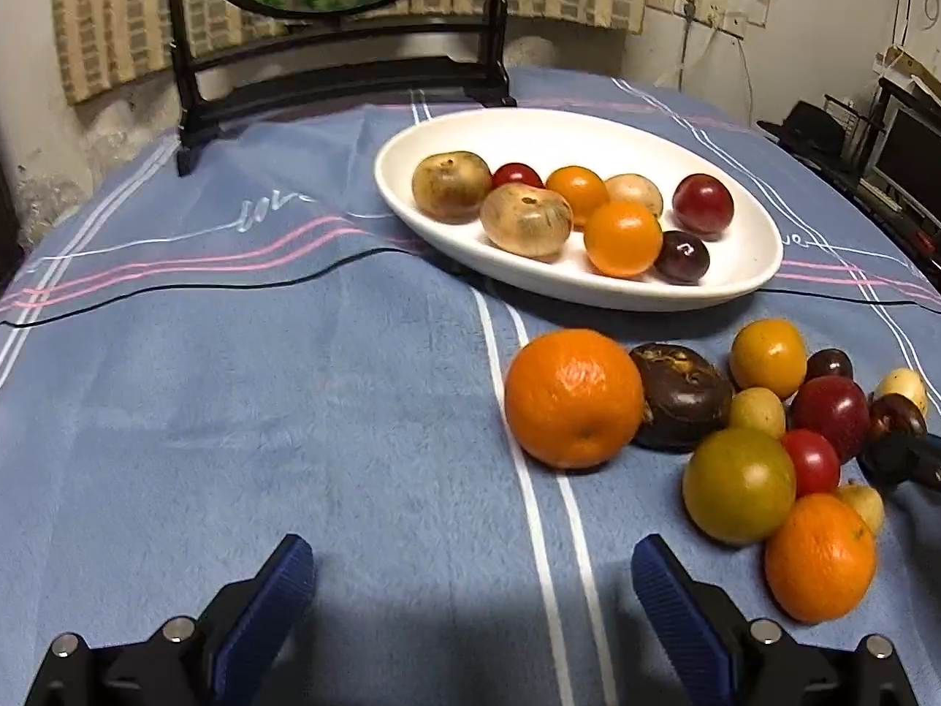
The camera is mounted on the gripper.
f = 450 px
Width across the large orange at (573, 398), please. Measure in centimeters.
4.4 cm
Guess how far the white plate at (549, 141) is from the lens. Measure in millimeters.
307 mm
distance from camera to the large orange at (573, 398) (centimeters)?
12.7 cm
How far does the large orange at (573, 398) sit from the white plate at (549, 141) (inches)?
11.1 in
